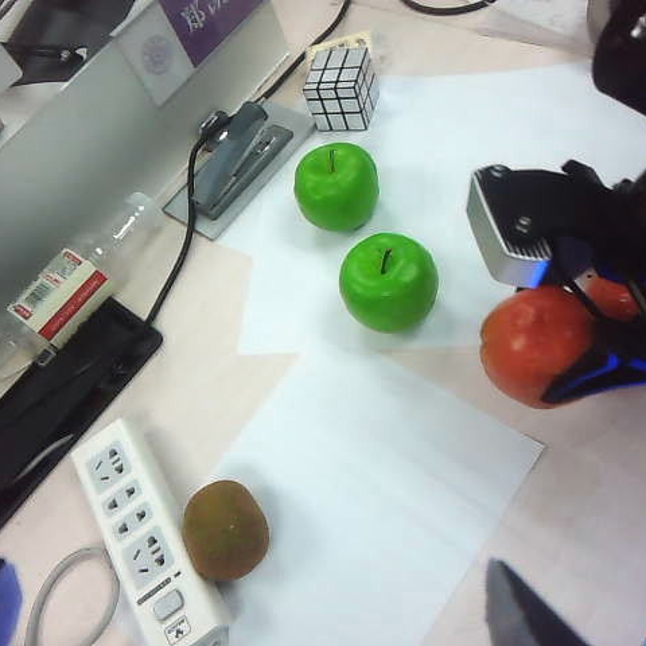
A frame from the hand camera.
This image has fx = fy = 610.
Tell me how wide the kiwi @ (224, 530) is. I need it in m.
0.059m
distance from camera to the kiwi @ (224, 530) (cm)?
43.6cm
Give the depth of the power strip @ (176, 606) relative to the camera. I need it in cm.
43.6cm
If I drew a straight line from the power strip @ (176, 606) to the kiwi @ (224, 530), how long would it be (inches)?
2.5in
